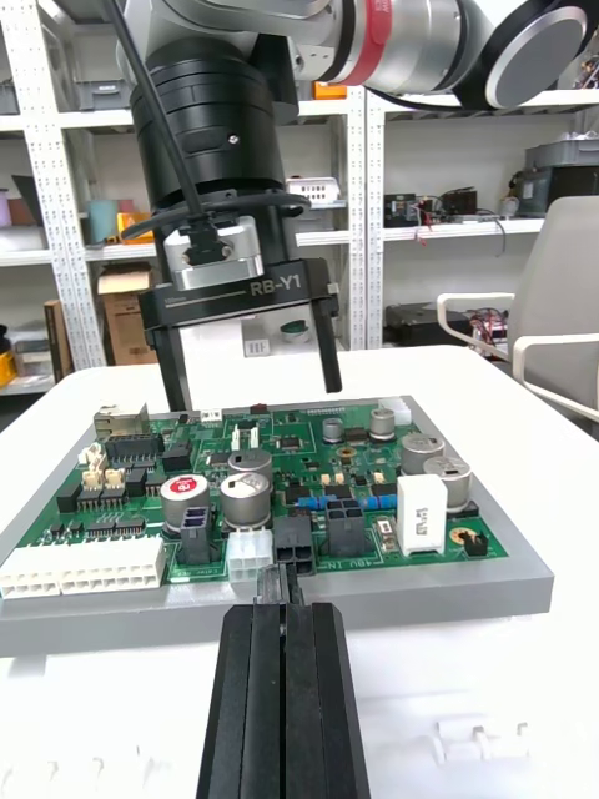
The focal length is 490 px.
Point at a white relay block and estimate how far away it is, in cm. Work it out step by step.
Location: (421, 506)
Opposite edges: (422, 475), (422, 551)
Apparent size = 551 - 475 = 76 px
Actual size ≈ 2.6 cm
Depth = focal length × actual size / apparent size = 490 × 2.6 / 76 = 16.8 cm
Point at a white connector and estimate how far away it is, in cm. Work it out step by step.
Location: (131, 564)
Opposite edges: (80, 545), (84, 592)
Apparent size = √((84 - 80)² + (592 - 545)²) = 47 px
Actual size ≈ 1.5 cm
Depth = focal length × actual size / apparent size = 490 × 1.5 / 47 = 15.6 cm
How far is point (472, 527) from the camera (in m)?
0.18
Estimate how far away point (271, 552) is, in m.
0.16
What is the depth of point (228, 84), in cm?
26.3
